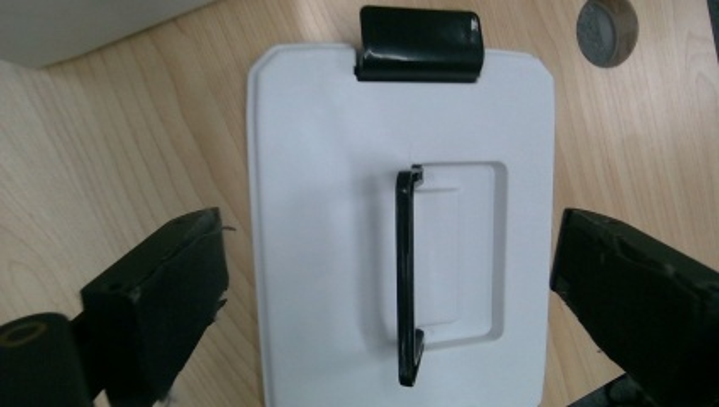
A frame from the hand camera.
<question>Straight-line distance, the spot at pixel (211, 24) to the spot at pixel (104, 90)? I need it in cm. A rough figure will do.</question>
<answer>Looks like 7 centimetres.</answer>
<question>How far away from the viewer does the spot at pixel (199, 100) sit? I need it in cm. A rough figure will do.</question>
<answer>Roughly 20 centimetres from the viewpoint.</answer>
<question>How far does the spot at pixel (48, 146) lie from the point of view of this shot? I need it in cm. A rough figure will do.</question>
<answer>Estimated at 19 centimetres.</answer>
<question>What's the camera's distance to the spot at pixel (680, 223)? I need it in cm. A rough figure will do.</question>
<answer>The spot at pixel (680, 223) sits about 28 centimetres away.</answer>
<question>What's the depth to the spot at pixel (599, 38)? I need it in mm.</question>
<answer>Roughly 247 millimetres.</answer>
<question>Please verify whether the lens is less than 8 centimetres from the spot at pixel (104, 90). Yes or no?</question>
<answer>No.</answer>
